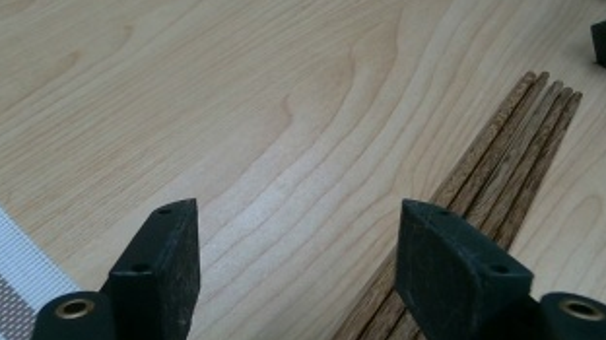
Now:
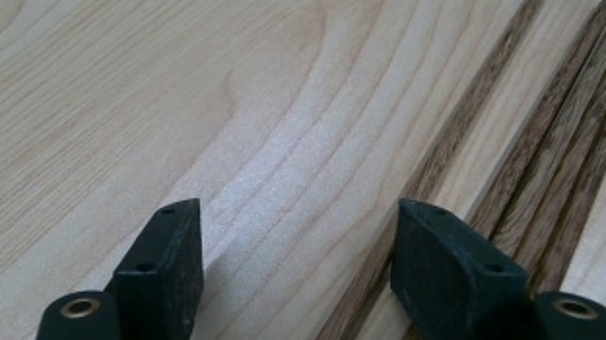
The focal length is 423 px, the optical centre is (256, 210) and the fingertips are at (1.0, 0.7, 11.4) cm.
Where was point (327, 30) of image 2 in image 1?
[355, 73]
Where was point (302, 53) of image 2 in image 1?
[338, 87]
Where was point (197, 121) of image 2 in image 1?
[266, 125]
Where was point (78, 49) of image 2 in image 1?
[174, 69]
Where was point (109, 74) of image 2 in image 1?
[198, 89]
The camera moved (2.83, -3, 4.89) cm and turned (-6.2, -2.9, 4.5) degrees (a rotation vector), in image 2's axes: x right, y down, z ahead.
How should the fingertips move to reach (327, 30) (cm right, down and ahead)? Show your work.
Same point in image 1: (355, 73)
Lens distortion: small
Without the rotation = (355, 73) rotated by (6.2, 2.9, -4.5) degrees = (369, 9)
Parallax in x = 369 - 327 = 42 px
Pixels from centre = 369 - 256 = 113 px
Depth = (focal length * move right - pixels from centre * move ahead) / parallax = (423 * 2.83 - 113 * 4.89) / 42 = (1197.09 - 552.57) / 42 = 644.52 / 42 = 15.3 cm
Right of the camera = (x - centre x) * depth / focal length = (327 - 256) * 15.3 / 423 = 2.6 cm
Down from the camera = (y - centre y) * depth / focal length = (30 - 210) * 15.3 / 423 = -6.5 cm
Offset = (right, down, depth) - fingertips = (2.6, -6.5, 15.3) - (1.0, 0.7, 11.4) = (1.6, -7.2, 3.9) cm
Would the fingertips close on that exact spot? no
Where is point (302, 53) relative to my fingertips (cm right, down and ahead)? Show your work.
Same point in image 1: (338, 87)
Lens distortion: small
Without the rotation = (338, 87) rotated by (6.2, 2.9, -4.5) degrees = (352, 27)
Parallax in x = 352 - 302 = 50 px
Pixels from centre = 352 - 256 = 96 px
Depth = (focal length * move right - pixels from centre * move ahead) / parallax = (423 * 2.83 - 96 * 4.89) / 50 = (1197.09 - 469.44) / 50 = 727.65 / 50 = 14.6 cm
Right of the camera = (x - centre x) * depth / focal length = (302 - 256) * 14.6 / 423 = 1.6 cm
Down from the camera = (y - centre y) * depth / focal length = (53 - 210) * 14.6 / 423 = -5.4 cm
Offset = (right, down, depth) - fingertips = (1.6, -5.4, 14.6) - (1.0, 0.7, 11.4) = (0.6, -6.1, 3.2) cm
Would the fingertips close on that exact spot? no
